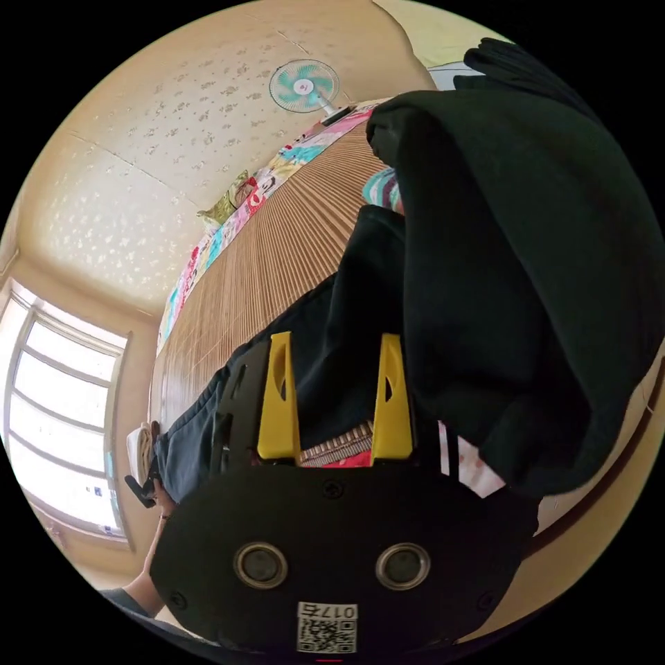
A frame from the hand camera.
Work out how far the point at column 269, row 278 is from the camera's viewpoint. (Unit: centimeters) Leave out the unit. 34.4
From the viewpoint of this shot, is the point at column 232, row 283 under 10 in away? Nope.
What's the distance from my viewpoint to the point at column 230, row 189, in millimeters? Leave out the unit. 836
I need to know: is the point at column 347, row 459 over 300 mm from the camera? Nope.
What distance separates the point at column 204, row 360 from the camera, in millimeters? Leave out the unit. 420
